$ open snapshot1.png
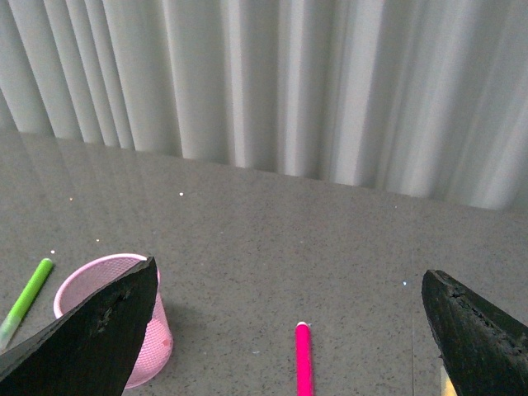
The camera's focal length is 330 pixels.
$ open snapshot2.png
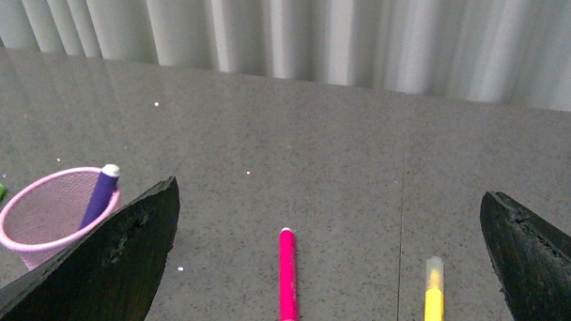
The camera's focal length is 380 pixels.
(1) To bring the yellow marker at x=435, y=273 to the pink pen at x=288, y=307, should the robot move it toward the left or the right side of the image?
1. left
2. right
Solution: 1
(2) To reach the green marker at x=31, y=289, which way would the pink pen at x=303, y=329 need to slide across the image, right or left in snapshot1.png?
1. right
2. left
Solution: 2
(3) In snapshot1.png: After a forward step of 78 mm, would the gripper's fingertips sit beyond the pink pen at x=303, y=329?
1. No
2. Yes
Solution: 1
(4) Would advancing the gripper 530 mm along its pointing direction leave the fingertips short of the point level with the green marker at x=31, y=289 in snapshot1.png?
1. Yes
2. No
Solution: 2
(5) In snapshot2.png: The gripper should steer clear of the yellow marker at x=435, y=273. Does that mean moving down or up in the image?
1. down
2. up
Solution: 2
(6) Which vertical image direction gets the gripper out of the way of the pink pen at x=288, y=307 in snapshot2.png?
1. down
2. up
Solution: 2
